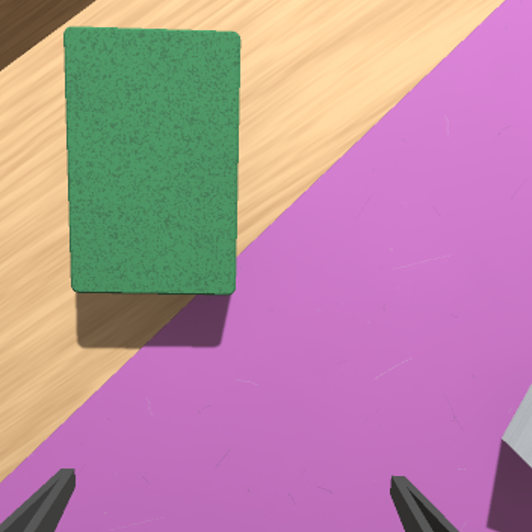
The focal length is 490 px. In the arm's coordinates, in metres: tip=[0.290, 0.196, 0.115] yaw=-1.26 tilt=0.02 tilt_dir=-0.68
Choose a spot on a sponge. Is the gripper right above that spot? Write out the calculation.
Sponge: pixel (151, 159)
Going straight down, the gripper lands at: (234, 321)
Gap right in the image ≈ -0.036 m
Gap up in the image ≈ 0.080 m
Image right, in the arm's axes = (cos(yaw), sin(yaw)) = (cos(-1.26), sin(-1.26)) = (0.306, -0.952)
Image up, in the arm's axes = (-sin(yaw), cos(yaw)) = (0.952, 0.306)
Move = gap right × image right + gap up × image up = -0.036 × (0.306, -0.952) + 0.080 × (0.952, 0.306) = (0.065, 0.059) m
Goal = tip + move = (0.290, 0.196) + (0.065, 0.059) = (0.355, 0.255) m
Distance to move = √(0.065² + 0.059²) = 0.088 m
Lined up (within 0.02 m)? 0.088 ≥ 0.02, so no
